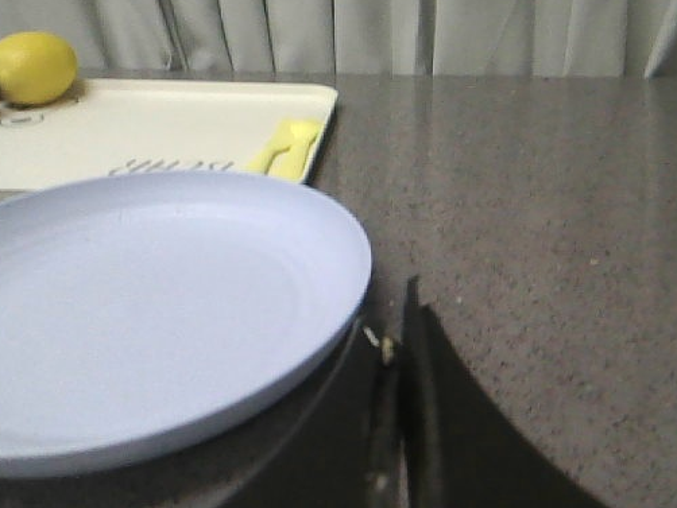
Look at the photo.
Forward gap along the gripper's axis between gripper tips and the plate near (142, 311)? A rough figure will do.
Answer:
18 centimeters
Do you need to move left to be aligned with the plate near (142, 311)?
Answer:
yes
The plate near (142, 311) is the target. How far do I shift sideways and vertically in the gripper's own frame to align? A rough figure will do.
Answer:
left by 12 centimeters, down by 10 centimeters
